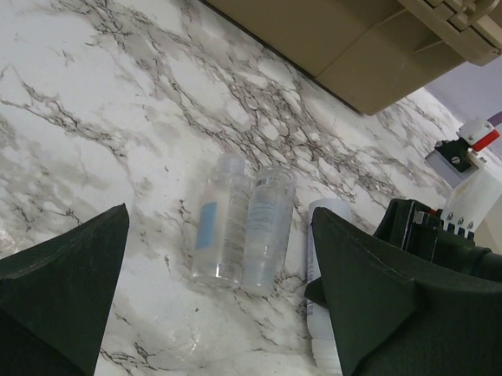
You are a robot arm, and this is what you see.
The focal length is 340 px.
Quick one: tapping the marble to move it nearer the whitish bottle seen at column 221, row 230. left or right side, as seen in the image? left
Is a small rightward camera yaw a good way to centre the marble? no
